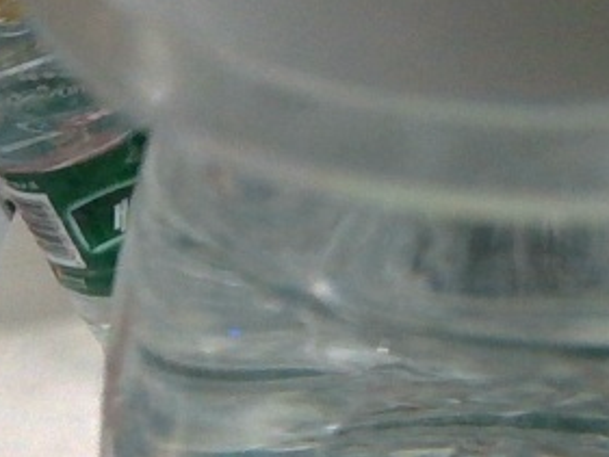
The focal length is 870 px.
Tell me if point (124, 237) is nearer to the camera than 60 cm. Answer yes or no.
yes

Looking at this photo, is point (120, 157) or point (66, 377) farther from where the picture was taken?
point (66, 377)

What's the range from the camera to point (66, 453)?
33.9 cm

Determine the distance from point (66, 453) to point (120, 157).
13.3 cm

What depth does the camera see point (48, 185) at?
26.7 cm

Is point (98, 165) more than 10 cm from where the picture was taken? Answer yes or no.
yes

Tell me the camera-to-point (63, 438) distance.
34.5 cm

